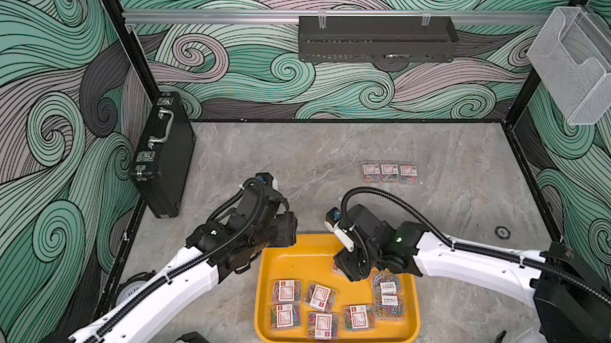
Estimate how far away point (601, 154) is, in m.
0.88
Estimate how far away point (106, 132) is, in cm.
94.4
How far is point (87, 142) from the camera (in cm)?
86.8
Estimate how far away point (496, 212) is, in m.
1.01
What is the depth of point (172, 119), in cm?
94.4
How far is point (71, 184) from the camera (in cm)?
81.7
